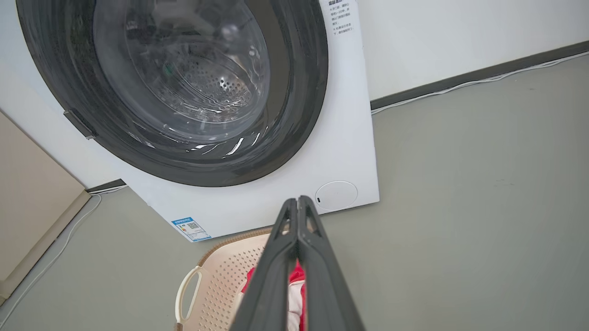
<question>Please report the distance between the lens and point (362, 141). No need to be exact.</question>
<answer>53 centimeters</answer>
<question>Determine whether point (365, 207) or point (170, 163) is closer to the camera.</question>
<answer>Point (170, 163)</answer>
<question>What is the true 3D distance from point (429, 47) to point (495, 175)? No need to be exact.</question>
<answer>70 centimeters</answer>
